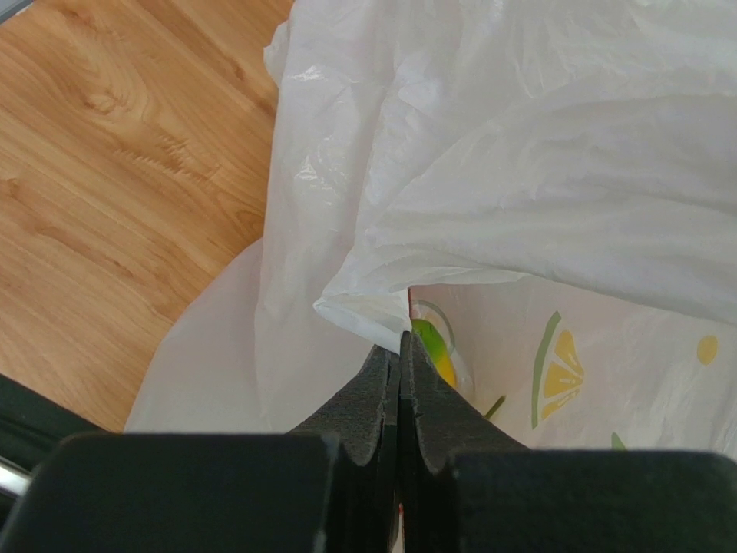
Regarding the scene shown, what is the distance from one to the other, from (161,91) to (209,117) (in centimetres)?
3.5

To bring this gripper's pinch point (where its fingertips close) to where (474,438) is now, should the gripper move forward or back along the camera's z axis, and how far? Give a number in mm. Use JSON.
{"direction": "back", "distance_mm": 72}

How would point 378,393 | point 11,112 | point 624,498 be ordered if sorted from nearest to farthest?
point 624,498
point 378,393
point 11,112

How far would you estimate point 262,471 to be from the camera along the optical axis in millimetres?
33

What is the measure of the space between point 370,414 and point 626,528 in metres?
0.060

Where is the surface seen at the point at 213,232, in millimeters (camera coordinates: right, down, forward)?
(-109, -31, 362)

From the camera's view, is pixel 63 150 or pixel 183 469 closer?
pixel 183 469

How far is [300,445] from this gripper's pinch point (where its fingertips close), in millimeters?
115

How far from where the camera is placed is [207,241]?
0.358 metres

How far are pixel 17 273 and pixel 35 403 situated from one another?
0.076 metres

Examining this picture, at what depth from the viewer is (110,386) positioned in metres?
0.314

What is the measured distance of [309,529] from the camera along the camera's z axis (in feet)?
0.101

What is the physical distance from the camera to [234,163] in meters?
0.378

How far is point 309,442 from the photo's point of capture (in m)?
0.035

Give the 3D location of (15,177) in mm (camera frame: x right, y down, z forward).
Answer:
(-211, -60, 312)

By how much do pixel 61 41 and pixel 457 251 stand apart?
0.326 m

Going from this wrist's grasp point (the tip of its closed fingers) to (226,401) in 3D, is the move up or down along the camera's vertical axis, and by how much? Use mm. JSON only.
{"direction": "down", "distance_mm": 62}

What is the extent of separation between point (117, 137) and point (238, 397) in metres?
0.191

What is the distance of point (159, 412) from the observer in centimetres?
32.1

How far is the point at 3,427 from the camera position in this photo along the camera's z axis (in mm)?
289

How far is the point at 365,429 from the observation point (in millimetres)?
80

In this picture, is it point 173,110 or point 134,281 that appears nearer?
point 134,281

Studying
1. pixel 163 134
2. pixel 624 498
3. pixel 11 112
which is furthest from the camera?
pixel 163 134

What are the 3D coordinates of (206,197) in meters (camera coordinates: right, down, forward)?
(-0.114, -0.057, 0.364)

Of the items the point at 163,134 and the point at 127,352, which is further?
the point at 163,134

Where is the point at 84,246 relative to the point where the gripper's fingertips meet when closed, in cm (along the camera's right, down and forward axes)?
(-18.7, -3.9, 17.3)
